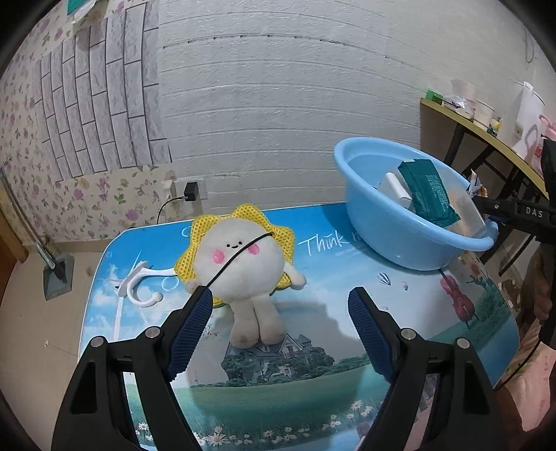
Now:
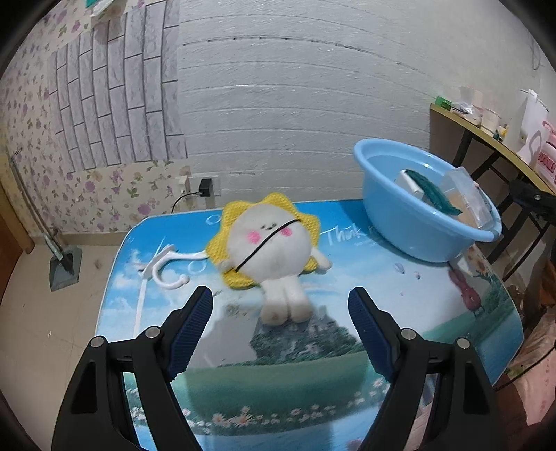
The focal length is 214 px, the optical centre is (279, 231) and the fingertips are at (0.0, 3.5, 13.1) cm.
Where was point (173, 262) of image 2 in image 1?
[147, 279]
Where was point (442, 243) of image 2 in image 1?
[431, 250]
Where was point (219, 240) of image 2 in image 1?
[187, 258]
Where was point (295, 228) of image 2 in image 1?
[265, 243]
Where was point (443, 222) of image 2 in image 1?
[432, 232]
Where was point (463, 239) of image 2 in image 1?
[454, 248]
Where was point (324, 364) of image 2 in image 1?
[299, 386]
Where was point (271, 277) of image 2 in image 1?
[240, 297]
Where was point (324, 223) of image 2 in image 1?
[302, 232]
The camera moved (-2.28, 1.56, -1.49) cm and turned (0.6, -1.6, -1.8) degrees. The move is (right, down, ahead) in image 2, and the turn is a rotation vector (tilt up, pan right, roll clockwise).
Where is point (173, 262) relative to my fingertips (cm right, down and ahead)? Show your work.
Match in image 1: (147, 279)
Lens distortion: too large to triangulate
Depth by eye ≈ 22.5 cm
Right of the camera ≈ -12.4 cm
Down from the camera ≈ 3.6 cm
From the fingertips = (right, down, depth) - fingertips = (-12.4, 3.6, 22.5) - (0.0, 3.5, 13.1) = (-12.4, 0.1, 9.4) cm
If I closed now, would that point be between the fingertips? no
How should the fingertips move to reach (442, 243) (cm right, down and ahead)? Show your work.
Match in image 1: (431, 250)
Lens distortion: too large to triangulate
Depth by eye ≈ 19.1 cm
Right of the camera ≈ 18.4 cm
Down from the camera ≈ 1.3 cm
From the fingertips = (right, down, depth) - fingertips = (18.4, 1.3, 19.1) - (0.0, 3.5, 13.1) = (18.4, -2.2, 6.0) cm
If I closed now, would that point be between the fingertips? no
